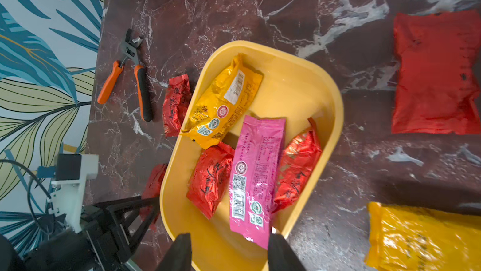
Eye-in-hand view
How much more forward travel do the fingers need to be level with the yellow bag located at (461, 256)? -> 33 mm
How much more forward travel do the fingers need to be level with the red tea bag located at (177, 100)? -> 239 mm
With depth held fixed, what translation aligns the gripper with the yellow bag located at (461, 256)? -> right 167 mm and down 56 mm
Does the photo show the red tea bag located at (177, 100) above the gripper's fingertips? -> yes
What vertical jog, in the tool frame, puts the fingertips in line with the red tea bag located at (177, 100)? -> down 22 mm
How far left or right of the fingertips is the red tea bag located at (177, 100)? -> left 81 mm
